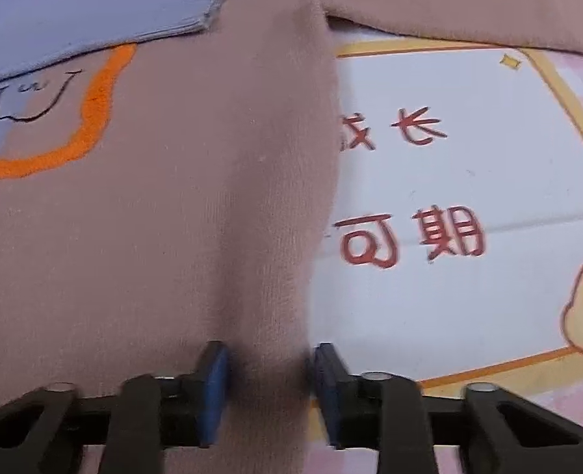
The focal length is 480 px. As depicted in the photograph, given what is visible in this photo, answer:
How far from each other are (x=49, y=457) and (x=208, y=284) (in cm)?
12.0

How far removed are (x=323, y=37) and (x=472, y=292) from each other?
163 millimetres

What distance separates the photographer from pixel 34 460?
59mm

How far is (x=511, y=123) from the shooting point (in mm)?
231

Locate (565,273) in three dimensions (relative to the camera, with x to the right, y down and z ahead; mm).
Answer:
(116, 15, 181)

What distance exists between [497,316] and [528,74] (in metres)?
0.16

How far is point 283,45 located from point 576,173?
0.17m

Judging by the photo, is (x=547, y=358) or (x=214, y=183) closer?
(x=547, y=358)

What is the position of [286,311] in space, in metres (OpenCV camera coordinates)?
(-0.002, 0.024, 0.154)

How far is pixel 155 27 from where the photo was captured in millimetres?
282

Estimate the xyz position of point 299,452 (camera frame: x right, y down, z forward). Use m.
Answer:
(0.003, 0.063, 0.133)

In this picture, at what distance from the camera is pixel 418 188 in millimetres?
211

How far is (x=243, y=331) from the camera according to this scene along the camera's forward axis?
0.499 ft

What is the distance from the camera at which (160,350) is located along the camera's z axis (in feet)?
0.50

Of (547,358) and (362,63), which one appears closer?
(547,358)

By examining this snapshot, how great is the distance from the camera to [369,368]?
0.549ft

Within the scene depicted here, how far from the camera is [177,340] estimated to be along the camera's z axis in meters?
0.15

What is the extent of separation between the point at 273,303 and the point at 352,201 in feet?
0.23

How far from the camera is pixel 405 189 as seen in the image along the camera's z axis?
21.1 cm

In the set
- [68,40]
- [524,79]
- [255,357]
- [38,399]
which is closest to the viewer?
[38,399]

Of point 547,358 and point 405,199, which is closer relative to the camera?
point 547,358

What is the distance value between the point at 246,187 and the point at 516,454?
6.37 inches

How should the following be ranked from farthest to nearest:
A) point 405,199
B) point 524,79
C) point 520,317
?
point 524,79
point 405,199
point 520,317
